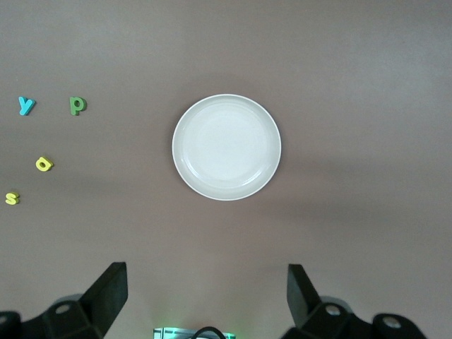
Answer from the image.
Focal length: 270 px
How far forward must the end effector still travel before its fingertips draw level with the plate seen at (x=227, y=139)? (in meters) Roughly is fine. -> Looks like 0.36 m.
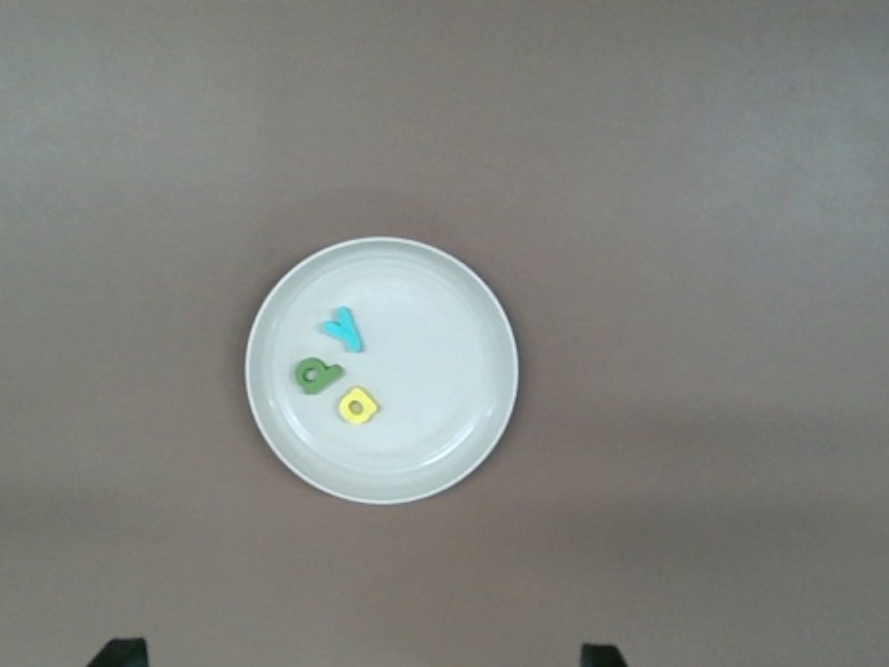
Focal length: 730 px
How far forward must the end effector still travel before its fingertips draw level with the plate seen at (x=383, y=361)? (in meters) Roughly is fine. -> Looks like 0.40 m.
